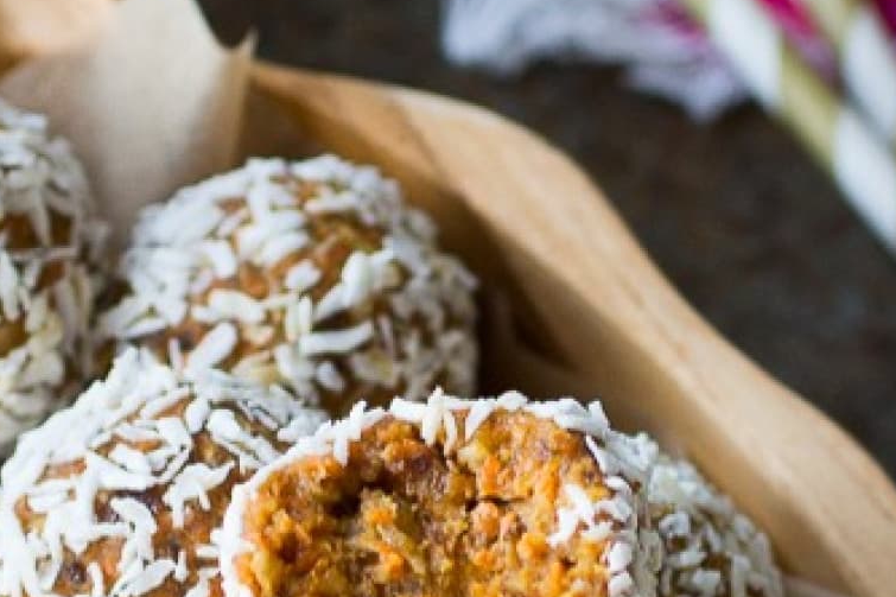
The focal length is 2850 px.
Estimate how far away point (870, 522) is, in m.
0.29
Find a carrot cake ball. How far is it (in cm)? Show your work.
Position in the image: (450, 577)
Endpoints: (224, 583), (656, 571)
Span in the image = √((656 - 224)² + (583 - 571)²) = 432 px
Actual span ≈ 3.5 cm
Depth = focal length · actual span / span in the image = 2850 · 3.5 / 432 = 23.1 cm
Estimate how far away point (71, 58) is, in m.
0.31
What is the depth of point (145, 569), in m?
0.25
